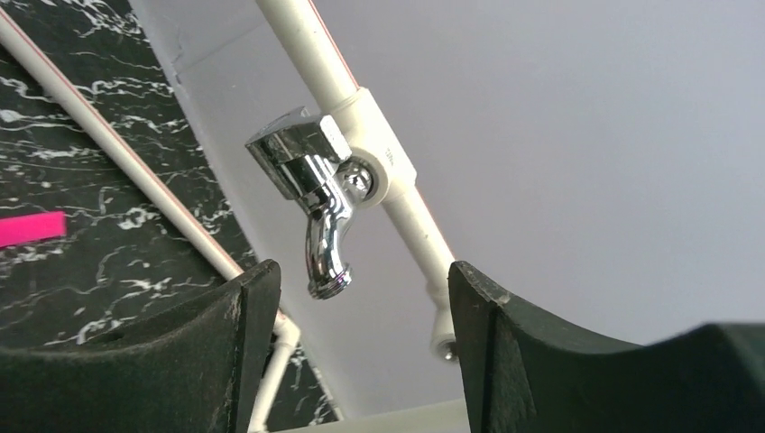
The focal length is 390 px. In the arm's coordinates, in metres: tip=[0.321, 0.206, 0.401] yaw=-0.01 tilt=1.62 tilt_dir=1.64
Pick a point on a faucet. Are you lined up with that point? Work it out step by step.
Faucet: pixel (299, 148)
Spot straight below the gripper: (328, 280)
Offset right in the picture ≈ -0.039 m
Offset up in the picture ≈ 0.033 m
Picture right, in the arm's axes = (cos(yaw), sin(yaw)) = (cos(-0.01), sin(-0.01)) = (1.000, -0.010)
Picture up, in the arm's axes = (-sin(yaw), cos(yaw)) = (0.010, 1.000)
Move = offset right * picture right + offset up * picture up = -0.039 * (1.000, -0.010) + 0.033 * (0.010, 1.000) = (-0.039, 0.033) m
New position = tip + move = (0.321, 0.206) + (-0.039, 0.033) = (0.282, 0.239) m
Length of the move = sqrt((-0.039)^2 + 0.033^2) = 0.051 m
Lined up (within 0.02 m)? 0.051 >= 0.02, so no
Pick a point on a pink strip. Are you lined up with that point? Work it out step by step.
Pink strip: pixel (41, 225)
Spot straight below the gripper: (328, 280)
Offset right in the picture ≈ -0.036 m
Offset up in the picture ≈ 0.184 m
Picture right, in the arm's axes = (cos(yaw), sin(yaw)) = (cos(-0.01), sin(-0.01)) = (1.000, -0.010)
Picture up, in the arm's axes = (-sin(yaw), cos(yaw)) = (0.010, 1.000)
Move = offset right * picture right + offset up * picture up = -0.036 * (1.000, -0.010) + 0.184 * (0.010, 1.000) = (-0.034, 0.184) m
New position = tip + move = (0.321, 0.206) + (-0.034, 0.184) = (0.287, 0.390) m
Length of the move = sqrt((-0.034)^2 + 0.184^2) = 0.187 m
Lined up (within 0.02 m)? 0.187 >= 0.02, so no
